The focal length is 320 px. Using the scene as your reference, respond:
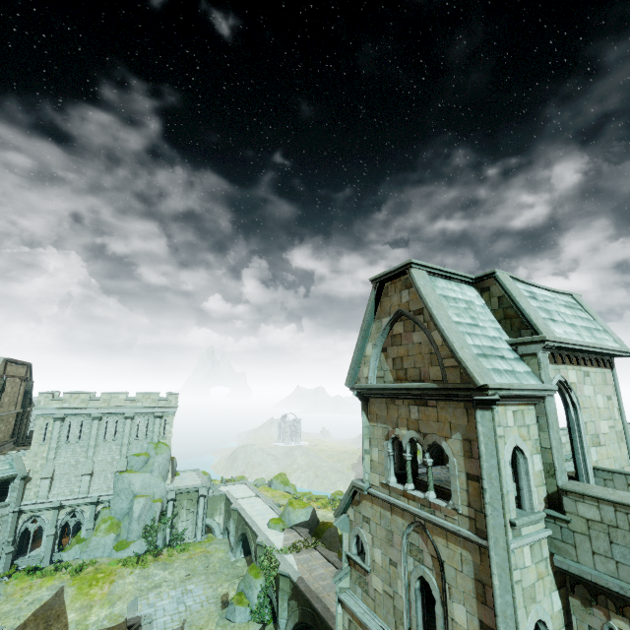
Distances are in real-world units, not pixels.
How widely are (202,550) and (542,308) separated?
1626 inches

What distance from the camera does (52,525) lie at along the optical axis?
31844 millimetres

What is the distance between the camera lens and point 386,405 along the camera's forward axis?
1277 cm

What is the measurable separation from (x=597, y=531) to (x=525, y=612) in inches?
113

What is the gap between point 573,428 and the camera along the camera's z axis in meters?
11.5

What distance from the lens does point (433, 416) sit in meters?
10.7

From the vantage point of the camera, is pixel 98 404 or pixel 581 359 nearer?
pixel 581 359

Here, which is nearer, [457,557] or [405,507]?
[457,557]

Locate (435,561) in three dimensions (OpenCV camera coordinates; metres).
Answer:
(3.84, 7.85, 10.03)

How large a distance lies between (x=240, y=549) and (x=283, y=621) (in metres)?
13.5

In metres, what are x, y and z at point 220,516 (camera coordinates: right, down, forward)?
(-11.76, 25.18, 39.41)

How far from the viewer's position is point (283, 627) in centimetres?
2236

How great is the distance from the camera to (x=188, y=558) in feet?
110

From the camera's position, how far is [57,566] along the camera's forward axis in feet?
101

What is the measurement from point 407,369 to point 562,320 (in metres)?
6.33

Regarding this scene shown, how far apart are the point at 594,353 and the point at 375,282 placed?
9.17 meters

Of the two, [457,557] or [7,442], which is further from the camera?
[7,442]

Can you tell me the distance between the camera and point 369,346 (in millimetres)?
13656

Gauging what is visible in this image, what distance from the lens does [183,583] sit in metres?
29.6

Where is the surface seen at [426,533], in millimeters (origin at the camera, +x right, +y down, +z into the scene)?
(3683, 7187, 10383)

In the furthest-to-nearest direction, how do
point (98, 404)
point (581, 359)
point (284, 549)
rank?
point (98, 404) → point (284, 549) → point (581, 359)

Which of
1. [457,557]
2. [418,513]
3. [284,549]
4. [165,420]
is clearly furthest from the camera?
[165,420]

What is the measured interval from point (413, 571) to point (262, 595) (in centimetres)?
2144
